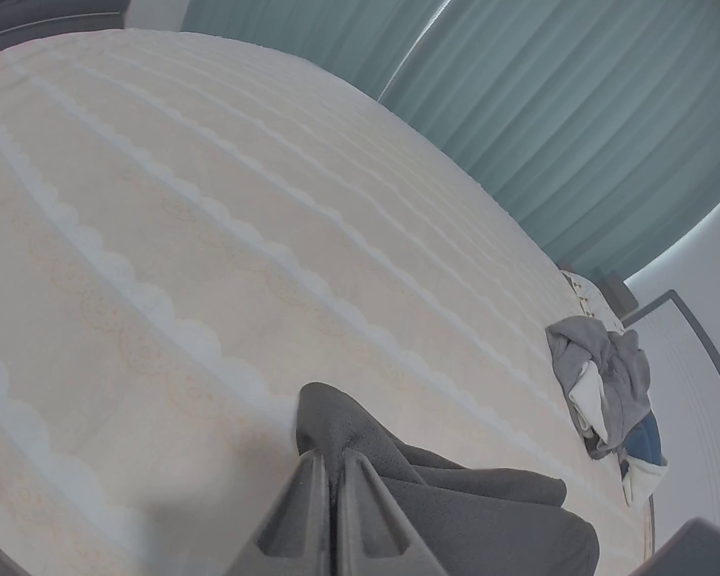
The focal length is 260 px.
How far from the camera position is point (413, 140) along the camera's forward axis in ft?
2.483

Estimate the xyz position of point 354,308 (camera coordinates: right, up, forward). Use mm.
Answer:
(-3, -13, 171)

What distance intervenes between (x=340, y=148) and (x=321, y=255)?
0.764ft

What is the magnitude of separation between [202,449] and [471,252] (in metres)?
0.391

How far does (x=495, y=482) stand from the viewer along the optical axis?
0.397 feet

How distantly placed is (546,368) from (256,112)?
1.684 feet

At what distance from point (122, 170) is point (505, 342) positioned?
0.383m

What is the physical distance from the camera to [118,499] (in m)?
0.049

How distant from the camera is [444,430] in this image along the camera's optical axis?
0.152m

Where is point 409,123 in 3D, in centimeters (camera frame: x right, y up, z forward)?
(27.1, 86.6, 127.4)

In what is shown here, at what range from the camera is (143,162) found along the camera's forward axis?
0.146 metres

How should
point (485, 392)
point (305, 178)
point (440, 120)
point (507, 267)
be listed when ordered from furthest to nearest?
point (440, 120) → point (507, 267) → point (305, 178) → point (485, 392)

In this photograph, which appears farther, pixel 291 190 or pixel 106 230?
pixel 291 190

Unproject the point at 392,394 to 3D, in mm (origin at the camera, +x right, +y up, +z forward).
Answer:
(20, -63, 147)

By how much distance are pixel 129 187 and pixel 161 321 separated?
0.347ft

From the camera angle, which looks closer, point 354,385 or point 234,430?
point 234,430

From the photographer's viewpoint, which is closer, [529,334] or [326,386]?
[326,386]

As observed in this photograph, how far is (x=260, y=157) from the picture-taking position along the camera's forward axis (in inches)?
8.84

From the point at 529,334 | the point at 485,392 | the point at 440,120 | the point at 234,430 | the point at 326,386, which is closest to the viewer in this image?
the point at 234,430

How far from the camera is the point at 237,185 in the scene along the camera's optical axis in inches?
7.18

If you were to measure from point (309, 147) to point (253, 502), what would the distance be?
333 mm

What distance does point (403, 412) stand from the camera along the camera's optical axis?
5.66 inches

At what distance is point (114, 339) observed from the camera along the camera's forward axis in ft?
0.266
